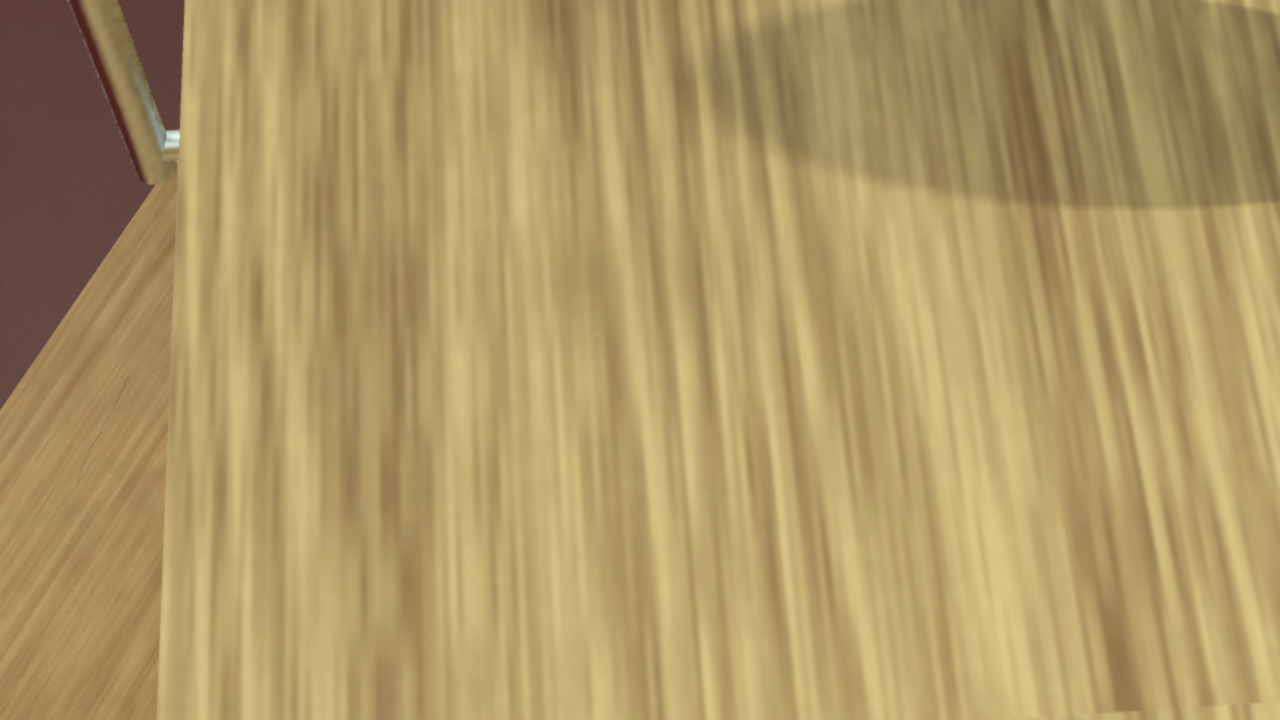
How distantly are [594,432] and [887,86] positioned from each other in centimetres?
7.9

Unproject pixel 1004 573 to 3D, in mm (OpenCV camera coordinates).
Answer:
(53, 31, 319)

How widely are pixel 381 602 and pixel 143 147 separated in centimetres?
26.4

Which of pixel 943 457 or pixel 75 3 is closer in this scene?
pixel 943 457

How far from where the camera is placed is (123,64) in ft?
1.705

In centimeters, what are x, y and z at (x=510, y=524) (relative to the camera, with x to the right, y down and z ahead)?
(-1.9, 2.4, 32.3)

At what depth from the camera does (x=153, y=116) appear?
543 millimetres

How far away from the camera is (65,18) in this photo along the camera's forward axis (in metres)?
0.617

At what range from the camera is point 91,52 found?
0.515m

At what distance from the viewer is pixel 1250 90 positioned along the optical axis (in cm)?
35.8

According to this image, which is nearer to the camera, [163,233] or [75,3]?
[75,3]

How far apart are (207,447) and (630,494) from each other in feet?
0.211

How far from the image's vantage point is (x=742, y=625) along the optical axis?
1.036 ft

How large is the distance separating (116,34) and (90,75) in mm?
102

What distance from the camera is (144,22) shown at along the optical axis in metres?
0.616

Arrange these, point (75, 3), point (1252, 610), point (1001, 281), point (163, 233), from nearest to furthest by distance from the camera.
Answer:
point (1252, 610) < point (1001, 281) < point (75, 3) < point (163, 233)

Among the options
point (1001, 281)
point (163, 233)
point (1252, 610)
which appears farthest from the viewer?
point (163, 233)

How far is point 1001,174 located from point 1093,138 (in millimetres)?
17

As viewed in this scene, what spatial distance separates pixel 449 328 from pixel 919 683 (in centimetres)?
9.0

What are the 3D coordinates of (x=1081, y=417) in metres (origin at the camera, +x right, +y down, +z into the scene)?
(0.067, 0.009, 0.331)

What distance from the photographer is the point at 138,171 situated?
0.561 metres

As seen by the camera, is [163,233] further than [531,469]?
Yes

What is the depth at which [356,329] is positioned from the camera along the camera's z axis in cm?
33.9
